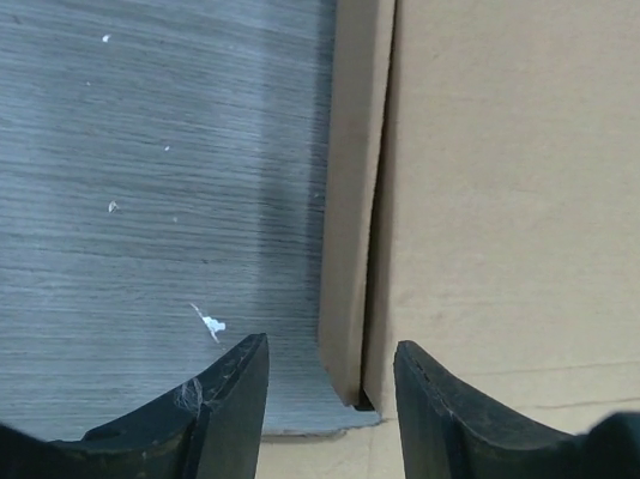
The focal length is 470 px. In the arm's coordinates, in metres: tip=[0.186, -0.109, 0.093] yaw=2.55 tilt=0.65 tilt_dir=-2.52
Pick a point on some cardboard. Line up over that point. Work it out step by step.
Cardboard: at (533, 198)
Going straight down, the gripper lands at: (284, 278)
Gap right in the picture ≈ 0.079 m
Gap up in the picture ≈ 0.044 m
Picture right, in the arm's axes = (cos(yaw), sin(yaw)) = (cos(2.55), sin(2.55)) = (-0.830, 0.558)
Picture up, in the arm's axes = (-sin(yaw), cos(yaw)) = (-0.558, -0.830)
Move = gap right * picture right + gap up * picture up = 0.079 * (-0.830, 0.558) + 0.044 * (-0.558, -0.830) = (-0.090, 0.008) m
Target = tip + move = (0.186, -0.109) + (-0.090, 0.008) = (0.096, -0.101) m
Distance to move = sqrt((-0.090)^2 + 0.008^2) = 0.090 m
Lined up to begin with (within 0.02 m)? 0.090 >= 0.02, so no
